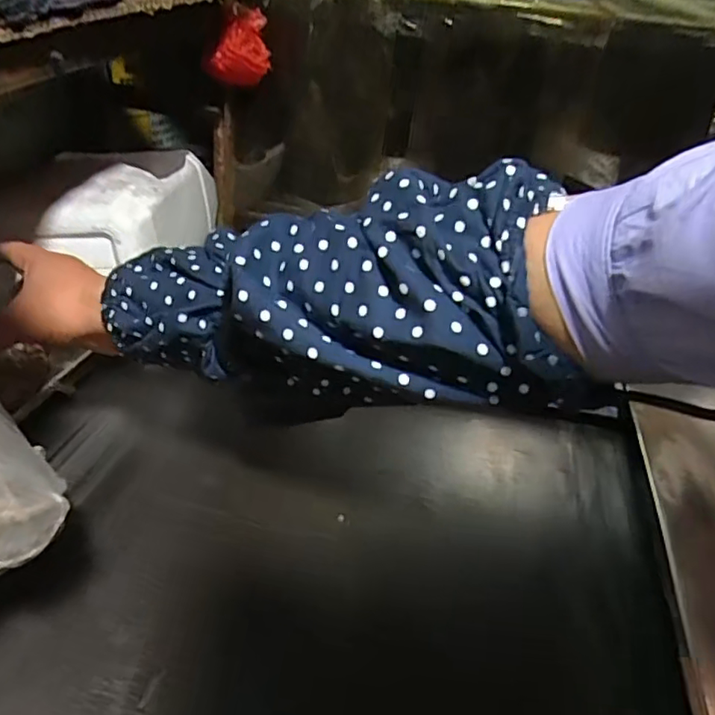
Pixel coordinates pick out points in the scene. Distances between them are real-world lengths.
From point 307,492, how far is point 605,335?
0.903ft

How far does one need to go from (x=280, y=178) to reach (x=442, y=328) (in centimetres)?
55.5

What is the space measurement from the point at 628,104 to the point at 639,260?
1.766ft

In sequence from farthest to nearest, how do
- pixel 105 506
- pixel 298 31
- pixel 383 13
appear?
pixel 298 31 > pixel 383 13 > pixel 105 506

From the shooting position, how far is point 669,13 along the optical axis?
550 millimetres

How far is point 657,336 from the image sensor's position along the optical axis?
8.07 inches

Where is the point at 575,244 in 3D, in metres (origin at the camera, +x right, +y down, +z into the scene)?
(0.085, -0.044, 0.224)

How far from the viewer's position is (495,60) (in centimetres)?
61.7

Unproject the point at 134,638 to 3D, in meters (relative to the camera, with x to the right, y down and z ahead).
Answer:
(-0.129, 0.163, 0.338)

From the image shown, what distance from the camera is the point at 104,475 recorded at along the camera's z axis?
43.7 cm

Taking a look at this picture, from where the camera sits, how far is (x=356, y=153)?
79.0 cm

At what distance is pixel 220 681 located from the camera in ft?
1.06

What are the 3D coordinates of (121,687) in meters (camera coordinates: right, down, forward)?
(-0.128, 0.179, 0.317)

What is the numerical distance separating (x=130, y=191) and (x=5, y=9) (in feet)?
0.65

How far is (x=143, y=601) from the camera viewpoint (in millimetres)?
356

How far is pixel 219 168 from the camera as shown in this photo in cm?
73.1

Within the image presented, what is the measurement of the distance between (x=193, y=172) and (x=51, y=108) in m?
0.16

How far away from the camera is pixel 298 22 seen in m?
0.61

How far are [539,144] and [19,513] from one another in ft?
2.11

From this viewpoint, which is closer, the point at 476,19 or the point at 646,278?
the point at 646,278

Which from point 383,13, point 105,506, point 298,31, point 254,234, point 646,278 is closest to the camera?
point 646,278

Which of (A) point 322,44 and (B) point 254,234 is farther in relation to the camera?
(A) point 322,44

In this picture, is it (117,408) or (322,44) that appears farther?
(322,44)
